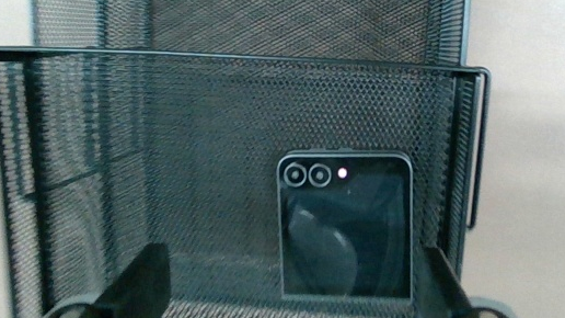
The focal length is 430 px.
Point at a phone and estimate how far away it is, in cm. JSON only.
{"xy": [346, 200], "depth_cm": 22.4}
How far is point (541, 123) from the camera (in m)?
0.351
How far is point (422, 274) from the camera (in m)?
0.138
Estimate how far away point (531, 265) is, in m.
0.368
